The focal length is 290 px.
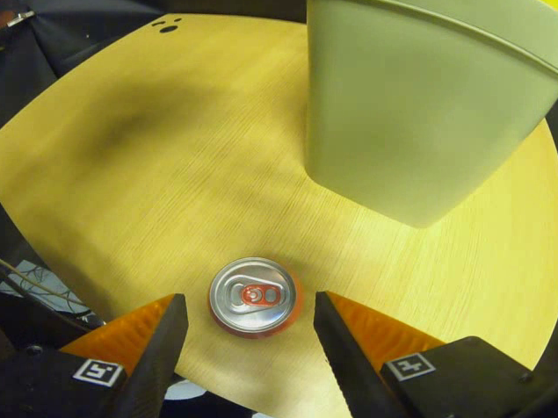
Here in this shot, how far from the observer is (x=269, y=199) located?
0.295 metres

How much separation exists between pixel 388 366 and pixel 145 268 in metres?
0.245

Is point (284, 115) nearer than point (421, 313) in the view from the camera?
No

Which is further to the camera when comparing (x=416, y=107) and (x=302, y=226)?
(x=302, y=226)

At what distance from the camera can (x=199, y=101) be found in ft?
1.278

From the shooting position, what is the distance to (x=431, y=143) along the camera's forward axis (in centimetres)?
17.4

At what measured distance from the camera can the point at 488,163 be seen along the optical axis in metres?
0.157

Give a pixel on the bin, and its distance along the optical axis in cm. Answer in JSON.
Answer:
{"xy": [430, 95], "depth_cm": 14.3}

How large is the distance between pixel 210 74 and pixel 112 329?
468 millimetres

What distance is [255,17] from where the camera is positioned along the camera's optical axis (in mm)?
568

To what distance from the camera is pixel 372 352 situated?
91 millimetres

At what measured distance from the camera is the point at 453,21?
0.300 feet

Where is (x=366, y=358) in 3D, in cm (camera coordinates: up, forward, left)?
(-6.3, 8.7, -3.3)

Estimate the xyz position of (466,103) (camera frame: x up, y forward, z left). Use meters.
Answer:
(0.066, 0.131, -0.115)

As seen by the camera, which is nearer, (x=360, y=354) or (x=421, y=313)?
(x=360, y=354)

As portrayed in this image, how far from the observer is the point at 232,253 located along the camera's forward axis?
0.263 meters

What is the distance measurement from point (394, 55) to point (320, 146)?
0.407 ft

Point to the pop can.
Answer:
(253, 297)

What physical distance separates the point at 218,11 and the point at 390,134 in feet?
2.339
